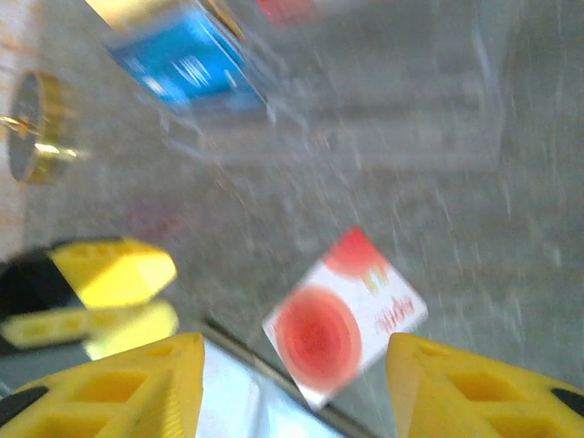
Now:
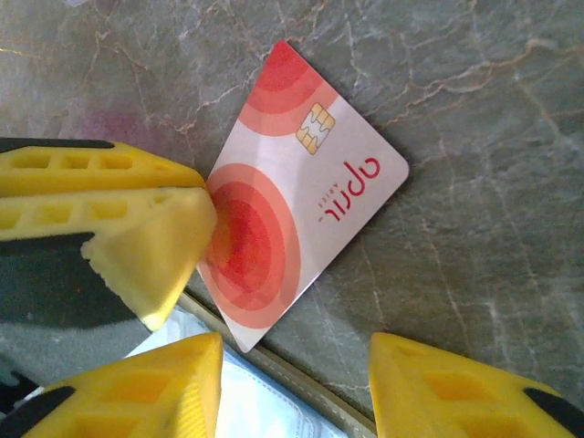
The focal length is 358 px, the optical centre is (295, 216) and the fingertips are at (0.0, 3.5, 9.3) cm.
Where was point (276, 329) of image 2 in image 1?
[340, 397]
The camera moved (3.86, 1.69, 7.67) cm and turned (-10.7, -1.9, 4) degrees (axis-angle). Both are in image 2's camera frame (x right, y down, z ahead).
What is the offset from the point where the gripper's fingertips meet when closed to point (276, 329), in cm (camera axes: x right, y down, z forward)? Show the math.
Same point in image 1: (340, 397)
Lens distortion: small
Corrected for the turn = (340, 397) rotated by (10.7, 1.9, -4) degrees = (358, 317)
Parallax in x = 358 - 276 = 82 px
Pixels from centre = 358 - 295 = 63 px
Depth = (focal length * move right - pixels from centre * move ahead) / parallax = (358 * 3.86 - 63 * 7.67) / 82 = (1381.88 - 483.21) / 82 = 898.67 / 82 = 11.0 cm
Right of the camera = (x - centre x) * depth / focal length = (276 - 295) * 11.0 / 358 = -0.6 cm
Down from the camera = (y - centre y) * depth / focal length = (329 - 216) * 11.0 / 358 = 3.5 cm
From the fingertips = (right, down, depth) - fingertips = (-0.6, 3.5, 11.0) - (0.0, 3.5, 9.3) = (-0.6, 0.0, 1.7) cm
Between the fingers? maybe
